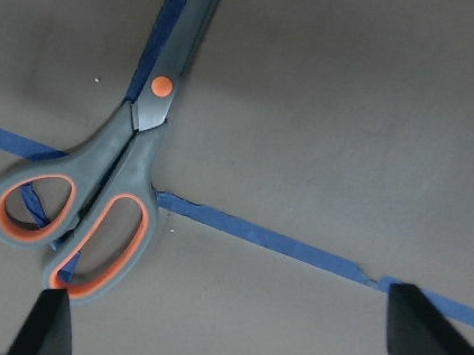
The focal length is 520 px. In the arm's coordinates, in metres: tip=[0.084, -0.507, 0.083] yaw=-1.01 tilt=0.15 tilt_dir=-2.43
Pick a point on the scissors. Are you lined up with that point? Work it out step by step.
Scissors: at (105, 173)
Where the gripper would land: (206, 190)
Offset right in the image: about -0.047 m
Offset up in the image: about 0.010 m
Image right, in the arm's axes = (cos(yaw), sin(yaw)) = (cos(-1.01), sin(-1.01)) = (0.532, -0.847)
Image up, in the arm's axes = (-sin(yaw), cos(yaw)) = (0.847, 0.532)
Move = offset right * image right + offset up * image up = -0.047 * (0.532, -0.847) + 0.010 * (0.847, 0.532) = (-0.017, 0.045) m
Target = tip + move = (0.084, -0.507) + (-0.017, 0.045) = (0.067, -0.462) m
Distance to move = sqrt((-0.017)^2 + 0.045^2) = 0.048 m
Lined up (within 0.02 m)? 0.048 >= 0.02, so no
